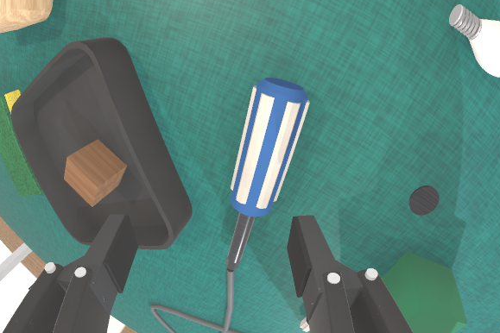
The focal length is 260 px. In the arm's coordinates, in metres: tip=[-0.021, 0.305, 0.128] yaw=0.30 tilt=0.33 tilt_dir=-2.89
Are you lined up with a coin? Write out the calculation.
Coin: at (424, 200)
Where the gripper would land: (232, 195)
Offset right in the image ~ 0.111 m
Offset up in the image ~ 0.008 m
Image right, in the arm's axes = (cos(yaw), sin(yaw)) = (cos(0.30), sin(0.30)) = (0.955, 0.296)
Image up, in the arm's axes = (-sin(yaw), cos(yaw)) = (-0.296, 0.955)
Move = offset right * image right + offset up * image up = 0.111 * (0.955, 0.296) + 0.008 * (-0.296, 0.955) = (0.104, 0.040) m
New position = tip + move = (-0.021, 0.305) + (0.104, 0.040) = (0.083, 0.345) m
Length of the move = sqrt(0.104**2 + 0.040**2) = 0.111 m
Lined up (within 0.02 m)? 0.111 >= 0.02, so no
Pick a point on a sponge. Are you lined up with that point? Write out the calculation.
Sponge: at (11, 145)
Where the gripper would land: (232, 195)
Offset right in the image ~ -0.242 m
Offset up in the image ~ 0.008 m
Image right, in the arm's axes = (cos(yaw), sin(yaw)) = (cos(0.30), sin(0.30)) = (0.955, 0.296)
Image up, in the arm's axes = (-sin(yaw), cos(yaw)) = (-0.296, 0.955)
Move = offset right * image right + offset up * image up = -0.242 * (0.955, 0.296) + 0.008 * (-0.296, 0.955) = (-0.233, -0.064) m
New position = tip + move = (-0.021, 0.305) + (-0.233, -0.064) = (-0.254, 0.241) m
Length of the move = sqrt((-0.233)**2 + (-0.064)**2) = 0.242 m
Lined up (within 0.02 m)? 0.242 >= 0.02, so no
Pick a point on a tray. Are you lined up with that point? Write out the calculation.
Tray: at (85, 117)
Where the gripper would land: (232, 195)
Offset right in the image ~ -0.126 m
Offset up in the image ~ 0.032 m
Image right, in the arm's axes = (cos(yaw), sin(yaw)) = (cos(0.30), sin(0.30)) = (0.955, 0.296)
Image up, in the arm's axes = (-sin(yaw), cos(yaw)) = (-0.296, 0.955)
Move = offset right * image right + offset up * image up = -0.126 * (0.955, 0.296) + 0.032 * (-0.296, 0.955) = (-0.130, -0.007) m
New position = tip + move = (-0.021, 0.305) + (-0.130, -0.007) = (-0.151, 0.298) m
Length of the move = sqrt((-0.130)**2 + (-0.007)**2) = 0.130 m
Lined up (within 0.02 m)? 0.130 >= 0.02, so no
